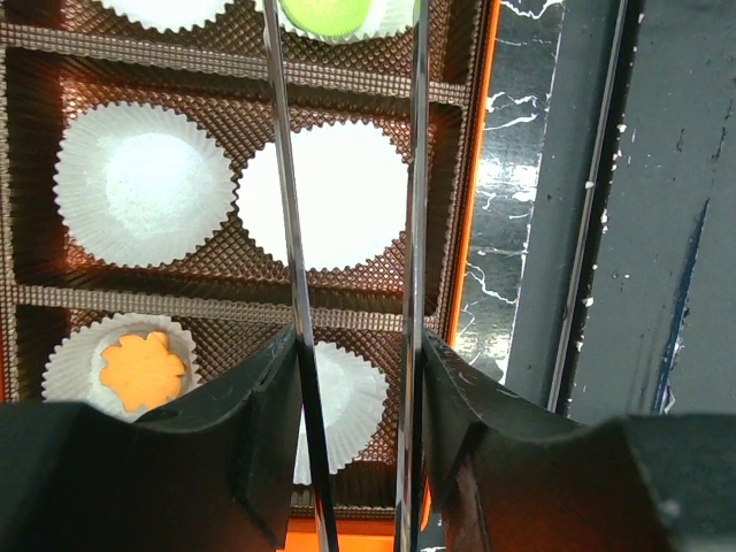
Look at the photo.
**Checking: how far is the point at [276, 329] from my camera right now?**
It's roughly 24.1 cm from the lens.

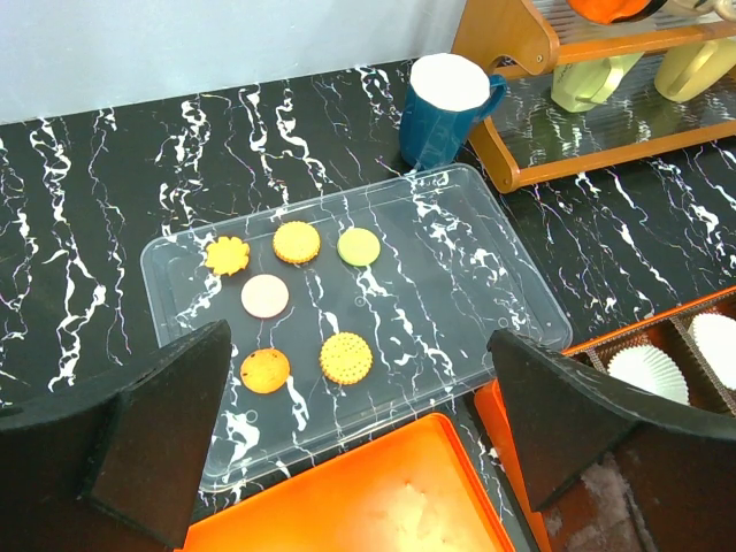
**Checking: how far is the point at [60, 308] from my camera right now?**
It's roughly 41.6 cm from the lens.

